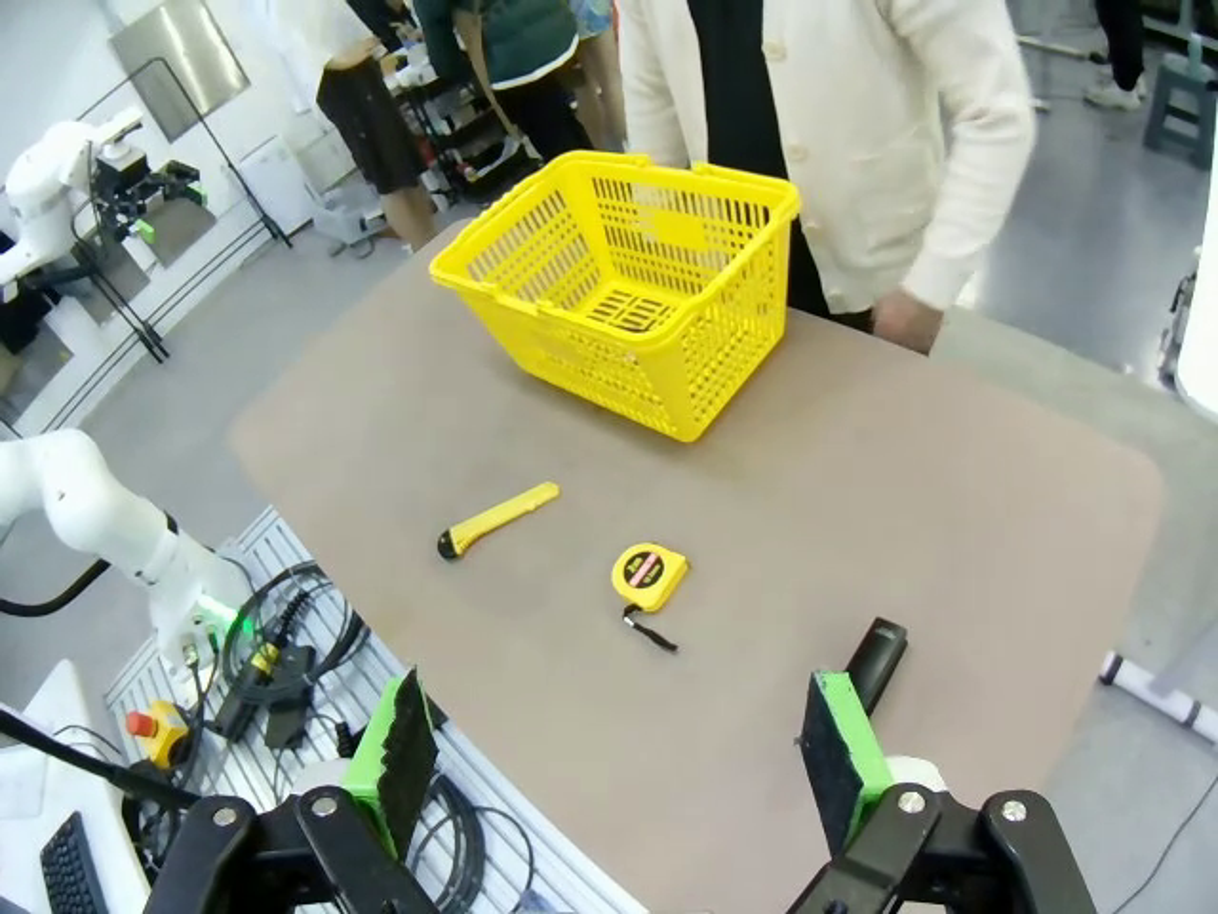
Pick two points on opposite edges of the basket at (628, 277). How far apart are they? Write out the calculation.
Real span ≈ 27.9 cm
Edge pixels: (566, 389), (667, 168)
Apparent span = √((667 - 566)² + (389 - 168)²) = 243 px
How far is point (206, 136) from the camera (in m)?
3.451
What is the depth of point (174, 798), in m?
0.585
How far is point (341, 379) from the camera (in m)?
1.014
